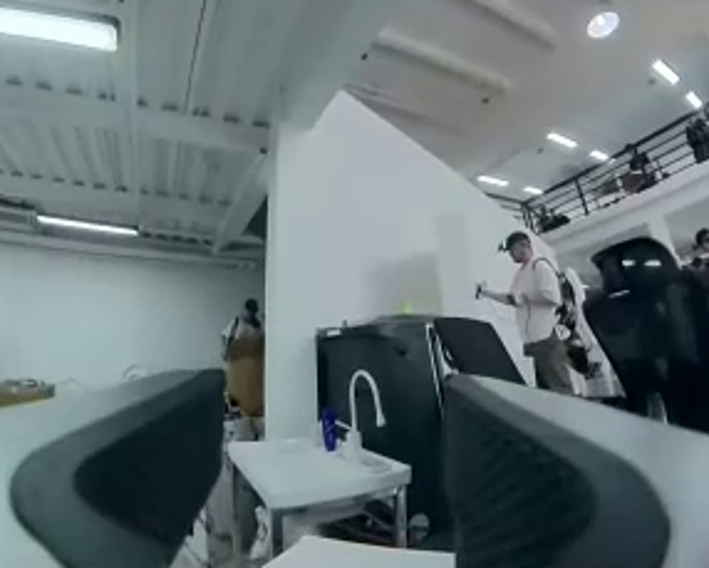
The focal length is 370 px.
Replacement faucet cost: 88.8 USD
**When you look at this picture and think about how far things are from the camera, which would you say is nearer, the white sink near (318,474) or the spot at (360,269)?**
the white sink near (318,474)

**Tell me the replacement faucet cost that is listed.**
The listed replacement faucet cost is 88.8 USD.

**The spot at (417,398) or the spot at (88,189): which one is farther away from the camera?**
the spot at (88,189)

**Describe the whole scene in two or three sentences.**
This is a large indoor space with white walls, a beamed ceiling and bright lights, seen between two dark-padded gripper jaws. A small white unit with a curved faucet stands in front of a dark box-like object, and a person with a cap and a backpack is to the right. A raised level with a dark railing is visible at the upper right.

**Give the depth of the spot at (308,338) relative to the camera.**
approximately 2.12 m

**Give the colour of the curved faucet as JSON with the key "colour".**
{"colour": "white"}

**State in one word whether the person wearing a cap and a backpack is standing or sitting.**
Standing

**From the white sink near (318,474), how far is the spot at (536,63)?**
approximately 8.08 m

